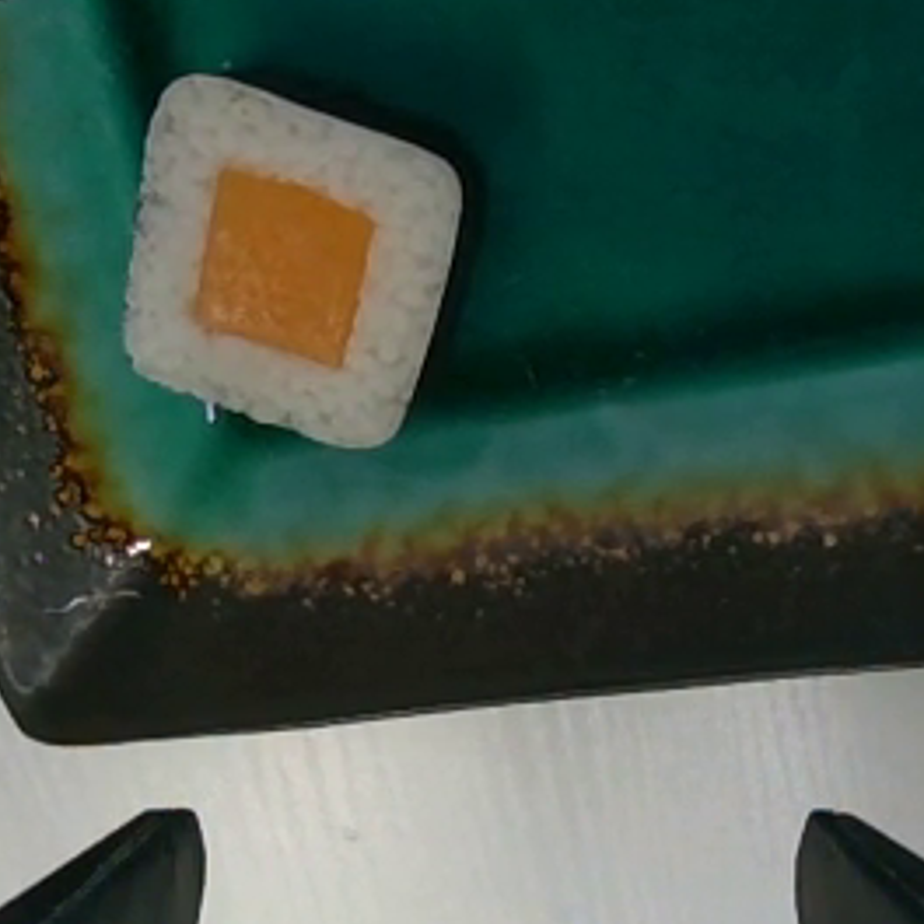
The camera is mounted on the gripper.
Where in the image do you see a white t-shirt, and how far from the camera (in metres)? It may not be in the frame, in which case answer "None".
None
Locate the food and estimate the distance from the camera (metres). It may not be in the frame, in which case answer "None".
x=295, y=264, 0.172 meters
